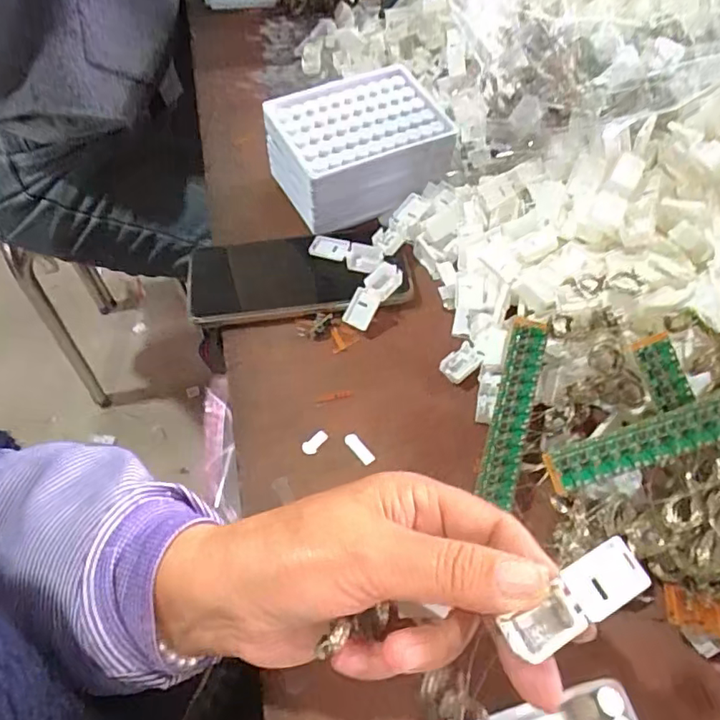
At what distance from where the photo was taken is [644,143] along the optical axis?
1.280 ft

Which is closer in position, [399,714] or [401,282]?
[399,714]

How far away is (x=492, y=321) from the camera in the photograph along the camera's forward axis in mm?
382

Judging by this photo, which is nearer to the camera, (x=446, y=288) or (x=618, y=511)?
(x=618, y=511)

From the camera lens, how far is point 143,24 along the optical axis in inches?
28.31

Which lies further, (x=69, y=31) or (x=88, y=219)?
(x=88, y=219)

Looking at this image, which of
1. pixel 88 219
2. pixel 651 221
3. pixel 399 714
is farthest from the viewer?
pixel 88 219

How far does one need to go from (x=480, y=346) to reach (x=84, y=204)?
0.598 metres

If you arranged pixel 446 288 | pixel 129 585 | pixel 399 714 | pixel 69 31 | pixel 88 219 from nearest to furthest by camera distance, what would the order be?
pixel 129 585
pixel 399 714
pixel 446 288
pixel 69 31
pixel 88 219

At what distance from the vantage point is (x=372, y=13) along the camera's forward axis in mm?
718

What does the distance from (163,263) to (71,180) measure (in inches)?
6.01

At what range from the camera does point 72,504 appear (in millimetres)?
258

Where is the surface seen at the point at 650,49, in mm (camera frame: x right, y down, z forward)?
(207, -222, 395)

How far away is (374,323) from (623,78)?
0.252 metres

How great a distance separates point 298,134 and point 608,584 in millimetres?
379

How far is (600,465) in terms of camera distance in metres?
0.288

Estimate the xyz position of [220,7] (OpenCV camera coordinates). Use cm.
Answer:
(-18.9, -47.8, 75.3)

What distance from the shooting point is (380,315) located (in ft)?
1.348

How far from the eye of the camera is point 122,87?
67.6 centimetres

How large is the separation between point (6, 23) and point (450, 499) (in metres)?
0.754

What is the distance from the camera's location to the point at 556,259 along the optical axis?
1.228 feet

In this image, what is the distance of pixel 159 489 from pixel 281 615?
9.6 cm

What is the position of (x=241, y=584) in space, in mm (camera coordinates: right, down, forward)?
(-45, 84, 209)
